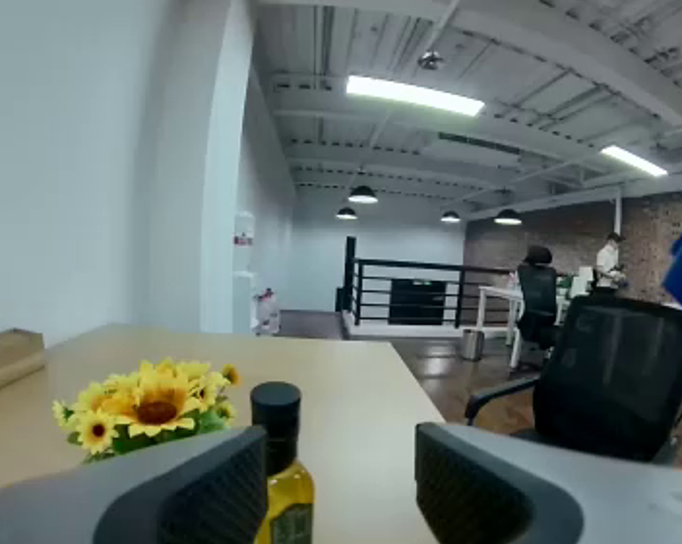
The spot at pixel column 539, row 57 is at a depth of 2.0m.
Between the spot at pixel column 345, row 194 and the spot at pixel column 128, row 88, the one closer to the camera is the spot at pixel column 128, row 88.
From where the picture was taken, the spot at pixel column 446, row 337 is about 3.7m away.
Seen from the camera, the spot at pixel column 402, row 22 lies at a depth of 1.9m.
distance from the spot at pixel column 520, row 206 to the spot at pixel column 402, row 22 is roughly 4.2m
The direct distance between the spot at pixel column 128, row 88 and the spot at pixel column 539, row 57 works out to 3.0m.
